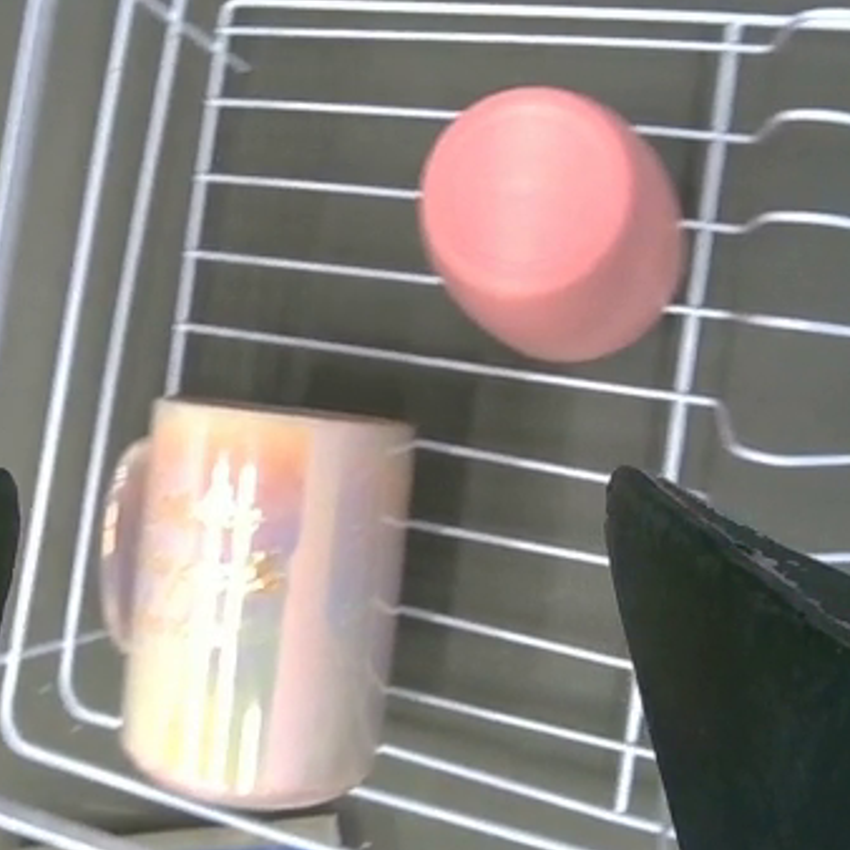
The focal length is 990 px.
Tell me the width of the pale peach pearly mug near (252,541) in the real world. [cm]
9.5 centimeters

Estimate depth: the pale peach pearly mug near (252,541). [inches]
11.2 inches

